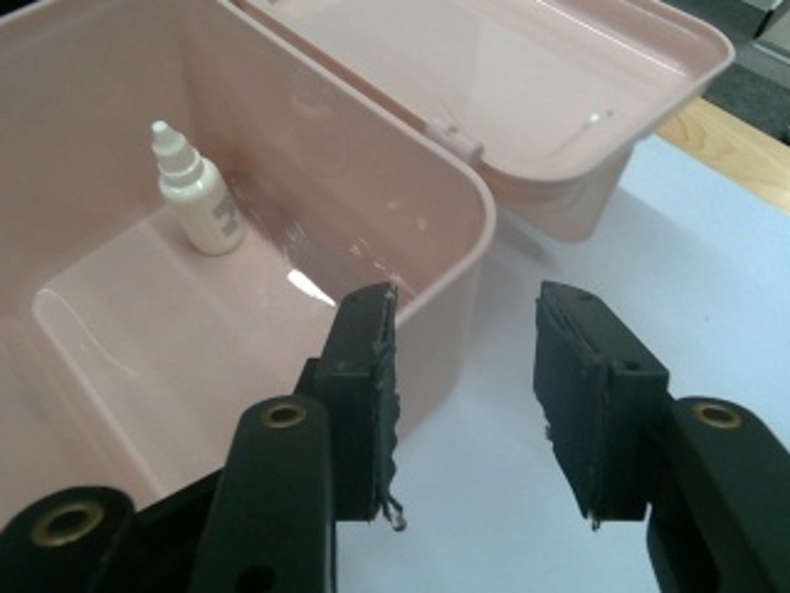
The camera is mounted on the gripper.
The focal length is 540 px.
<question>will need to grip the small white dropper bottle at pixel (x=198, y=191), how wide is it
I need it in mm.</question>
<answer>I'd estimate 29 mm.</answer>
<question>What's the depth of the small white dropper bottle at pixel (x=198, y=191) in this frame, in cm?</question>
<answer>It's 26.7 cm away.</answer>
